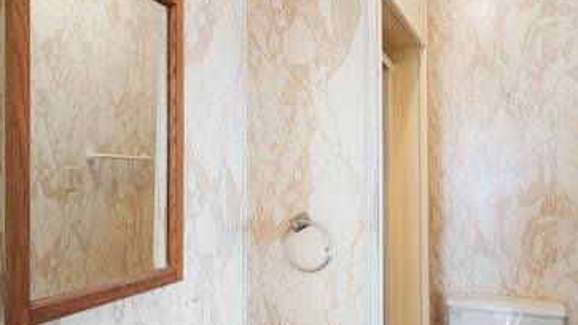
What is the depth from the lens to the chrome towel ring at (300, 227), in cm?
139.1
